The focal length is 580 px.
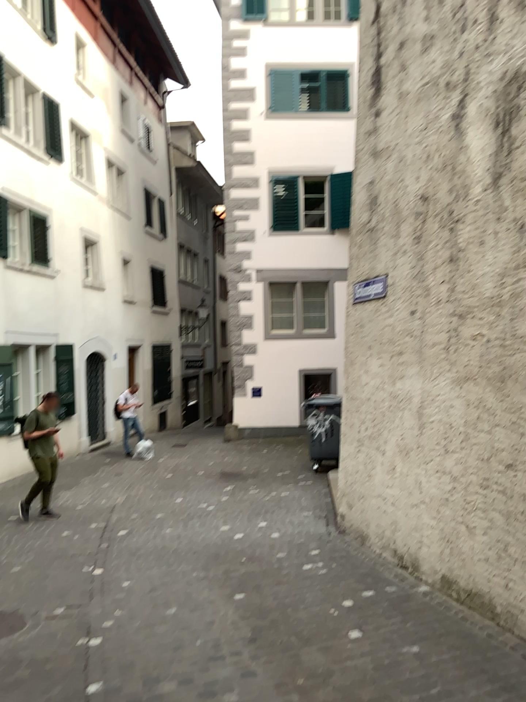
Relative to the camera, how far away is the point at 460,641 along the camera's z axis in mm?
3633

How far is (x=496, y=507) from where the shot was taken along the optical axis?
3.75 meters

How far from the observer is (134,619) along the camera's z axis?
175 inches

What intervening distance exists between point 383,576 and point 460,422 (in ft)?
5.23

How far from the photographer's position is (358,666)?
11.3 feet

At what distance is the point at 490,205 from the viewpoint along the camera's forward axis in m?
3.88

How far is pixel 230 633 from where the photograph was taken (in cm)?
408

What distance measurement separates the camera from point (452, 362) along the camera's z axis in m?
4.32

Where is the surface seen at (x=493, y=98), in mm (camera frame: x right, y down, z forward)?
(1530, -1670, 3904)

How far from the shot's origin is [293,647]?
378 cm

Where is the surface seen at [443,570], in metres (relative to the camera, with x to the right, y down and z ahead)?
(1.34, 1.65, 4.36)

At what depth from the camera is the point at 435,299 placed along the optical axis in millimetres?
4617

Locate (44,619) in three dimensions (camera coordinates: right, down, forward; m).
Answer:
(-1.71, 2.10, 4.54)

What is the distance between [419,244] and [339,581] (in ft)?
9.56
